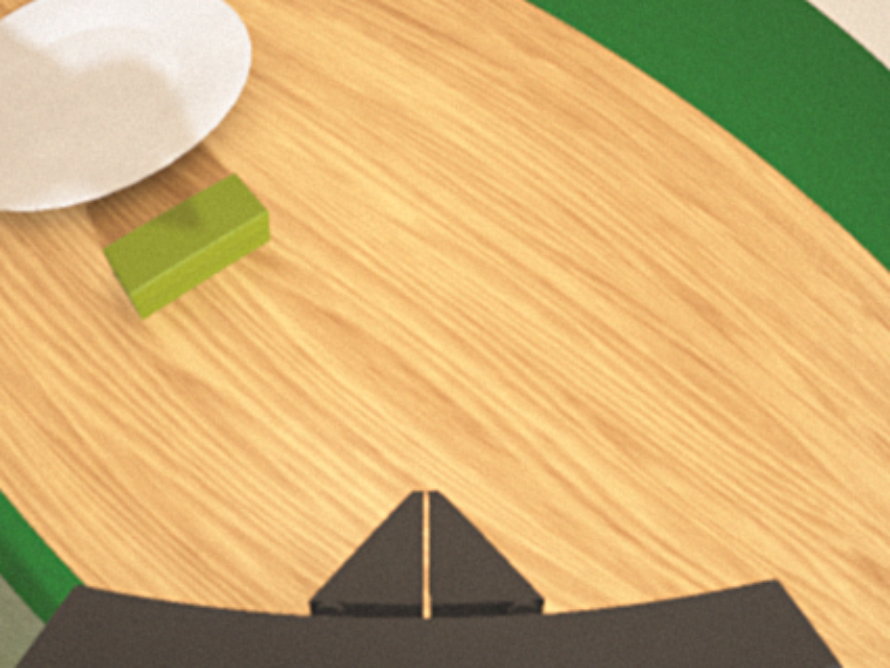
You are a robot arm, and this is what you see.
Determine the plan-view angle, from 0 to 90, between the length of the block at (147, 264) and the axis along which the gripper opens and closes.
approx. 42°

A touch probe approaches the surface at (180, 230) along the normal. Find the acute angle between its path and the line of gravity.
approx. 0°

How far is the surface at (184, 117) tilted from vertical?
approx. 75°

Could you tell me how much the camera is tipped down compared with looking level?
approx. 62°

